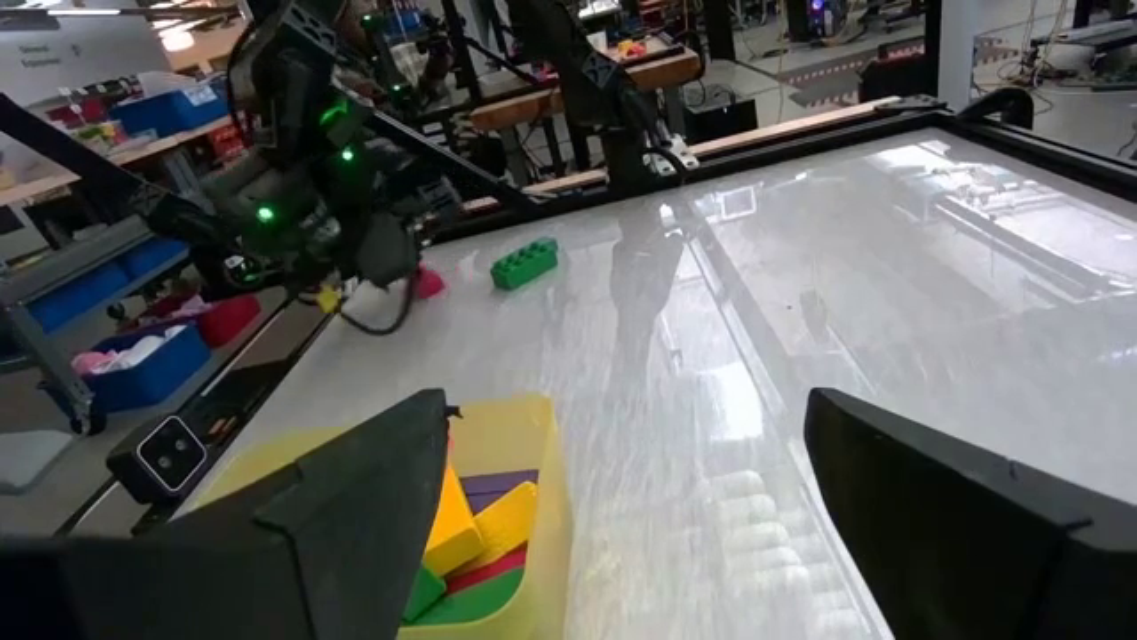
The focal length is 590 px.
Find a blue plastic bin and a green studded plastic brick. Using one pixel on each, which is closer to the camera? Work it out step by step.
Blue plastic bin: at (89, 290), depth ≈ 258.4 cm
Green studded plastic brick: at (530, 260), depth ≈ 60.7 cm
Depths: 60.7 < 258.4
Answer: green studded plastic brick
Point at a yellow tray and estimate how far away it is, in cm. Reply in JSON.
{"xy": [507, 441], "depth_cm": 30.6}
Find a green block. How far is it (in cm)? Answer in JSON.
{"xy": [464, 607], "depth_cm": 23.4}
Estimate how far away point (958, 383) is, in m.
0.329
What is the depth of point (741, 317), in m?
0.447
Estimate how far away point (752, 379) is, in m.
0.380
